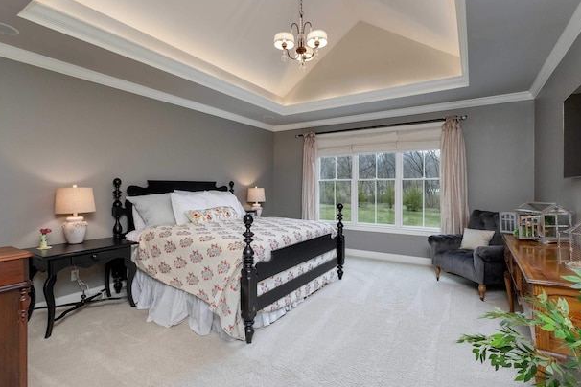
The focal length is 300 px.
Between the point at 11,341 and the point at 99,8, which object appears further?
the point at 99,8

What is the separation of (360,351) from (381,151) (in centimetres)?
366

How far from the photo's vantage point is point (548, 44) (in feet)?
9.47

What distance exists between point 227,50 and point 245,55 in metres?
0.32

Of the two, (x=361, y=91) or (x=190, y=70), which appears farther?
(x=361, y=91)

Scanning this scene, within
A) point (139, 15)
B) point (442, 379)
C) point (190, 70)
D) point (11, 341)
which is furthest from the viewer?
point (190, 70)

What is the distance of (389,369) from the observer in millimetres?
2188

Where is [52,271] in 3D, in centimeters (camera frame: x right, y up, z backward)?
(-215, -70, -276)

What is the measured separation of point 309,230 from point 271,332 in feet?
3.92

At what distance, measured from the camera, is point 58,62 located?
3.30 metres

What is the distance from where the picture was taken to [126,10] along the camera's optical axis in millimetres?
3097

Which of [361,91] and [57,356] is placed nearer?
[57,356]

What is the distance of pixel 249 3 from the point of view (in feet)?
12.2

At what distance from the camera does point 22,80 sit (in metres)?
3.12

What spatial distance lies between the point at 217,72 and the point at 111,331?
3.41 metres

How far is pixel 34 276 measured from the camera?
3.07 m

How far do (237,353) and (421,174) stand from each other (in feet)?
13.3

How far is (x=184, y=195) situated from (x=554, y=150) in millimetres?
4470

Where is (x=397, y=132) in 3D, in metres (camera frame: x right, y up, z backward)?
(1.83, 1.04, -5.13)

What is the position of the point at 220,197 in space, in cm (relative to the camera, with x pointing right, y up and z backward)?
(-105, -6, -453)

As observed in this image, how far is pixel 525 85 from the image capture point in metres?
3.96

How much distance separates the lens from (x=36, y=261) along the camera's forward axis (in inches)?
110

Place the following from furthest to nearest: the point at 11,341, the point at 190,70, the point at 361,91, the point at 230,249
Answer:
the point at 361,91 → the point at 190,70 → the point at 230,249 → the point at 11,341
